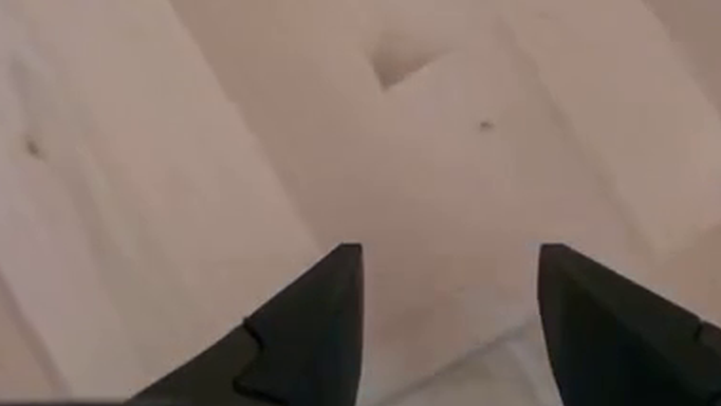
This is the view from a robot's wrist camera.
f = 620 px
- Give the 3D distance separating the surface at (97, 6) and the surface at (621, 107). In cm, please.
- 18.4 cm.
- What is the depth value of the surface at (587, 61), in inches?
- 8.1 in.
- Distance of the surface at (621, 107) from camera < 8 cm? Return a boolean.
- False
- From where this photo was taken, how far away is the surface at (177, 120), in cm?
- 21.1 cm.
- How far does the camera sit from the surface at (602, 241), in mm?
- 204 mm.
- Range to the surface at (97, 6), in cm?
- 21.4 cm.
